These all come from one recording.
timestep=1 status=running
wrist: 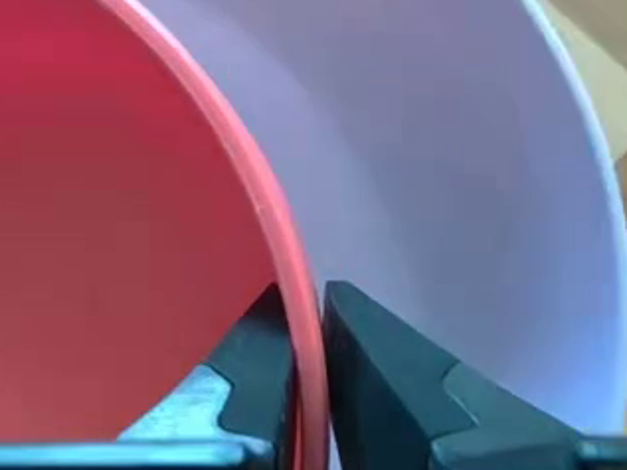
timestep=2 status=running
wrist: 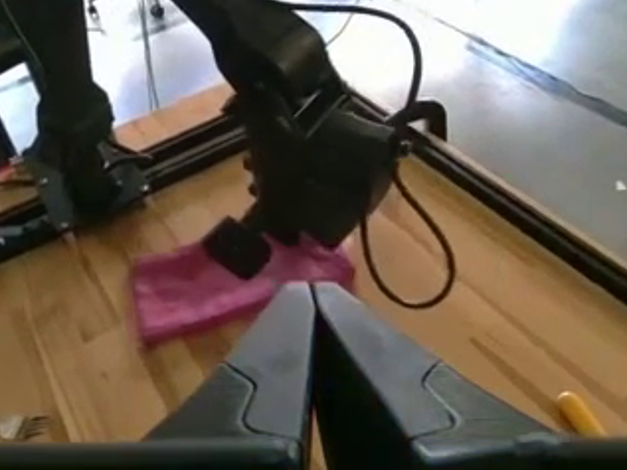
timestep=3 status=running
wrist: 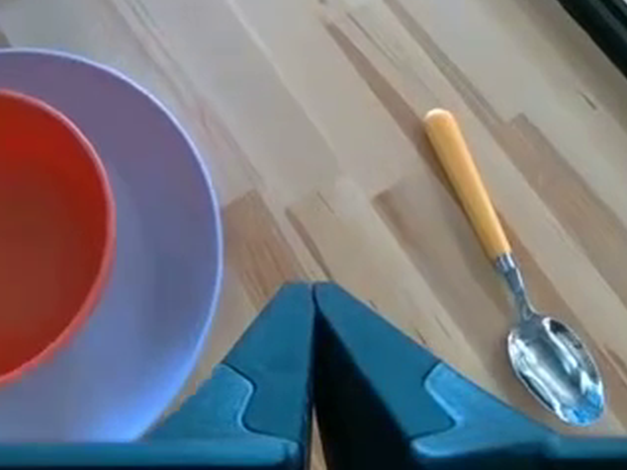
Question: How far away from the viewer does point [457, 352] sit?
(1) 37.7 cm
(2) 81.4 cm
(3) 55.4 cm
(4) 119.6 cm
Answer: 1

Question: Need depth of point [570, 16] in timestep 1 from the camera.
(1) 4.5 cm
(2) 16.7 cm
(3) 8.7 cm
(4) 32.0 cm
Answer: 2

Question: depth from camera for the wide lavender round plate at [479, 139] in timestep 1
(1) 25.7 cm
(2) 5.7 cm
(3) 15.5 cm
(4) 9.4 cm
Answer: 3

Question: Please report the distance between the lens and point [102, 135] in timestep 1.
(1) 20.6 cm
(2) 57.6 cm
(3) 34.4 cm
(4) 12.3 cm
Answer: 4

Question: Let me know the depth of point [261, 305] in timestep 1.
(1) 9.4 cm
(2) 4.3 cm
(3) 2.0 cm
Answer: 1

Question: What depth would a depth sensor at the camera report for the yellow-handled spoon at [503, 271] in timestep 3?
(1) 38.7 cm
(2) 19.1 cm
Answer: 1

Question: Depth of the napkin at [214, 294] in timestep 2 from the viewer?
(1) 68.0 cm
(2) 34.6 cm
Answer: 1

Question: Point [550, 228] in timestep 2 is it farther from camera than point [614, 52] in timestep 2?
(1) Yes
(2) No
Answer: 2

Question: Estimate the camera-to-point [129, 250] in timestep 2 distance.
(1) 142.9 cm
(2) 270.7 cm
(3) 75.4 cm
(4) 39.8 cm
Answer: 3

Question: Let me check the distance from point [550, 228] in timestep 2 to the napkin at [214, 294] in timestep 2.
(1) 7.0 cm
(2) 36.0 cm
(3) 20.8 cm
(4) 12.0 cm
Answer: 2

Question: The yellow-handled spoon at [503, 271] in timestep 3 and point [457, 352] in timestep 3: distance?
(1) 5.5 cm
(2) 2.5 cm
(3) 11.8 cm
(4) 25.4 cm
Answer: 1

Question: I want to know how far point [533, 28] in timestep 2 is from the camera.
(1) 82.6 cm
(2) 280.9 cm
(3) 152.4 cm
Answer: 2

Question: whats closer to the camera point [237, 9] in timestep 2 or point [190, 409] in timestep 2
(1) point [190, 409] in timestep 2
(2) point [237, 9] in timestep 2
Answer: 1

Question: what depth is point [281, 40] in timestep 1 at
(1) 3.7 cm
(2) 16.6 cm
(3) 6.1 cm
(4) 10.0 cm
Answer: 2

